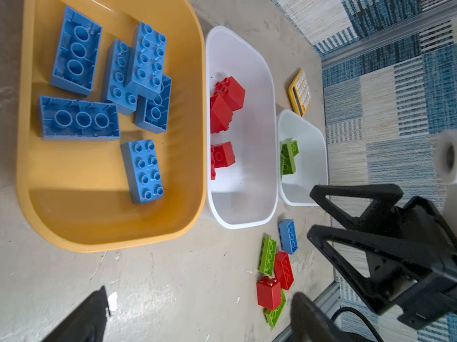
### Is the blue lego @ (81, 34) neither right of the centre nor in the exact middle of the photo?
Yes

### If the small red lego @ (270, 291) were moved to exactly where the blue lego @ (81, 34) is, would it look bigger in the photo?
Yes

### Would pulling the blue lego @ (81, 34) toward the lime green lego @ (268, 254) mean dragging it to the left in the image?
No

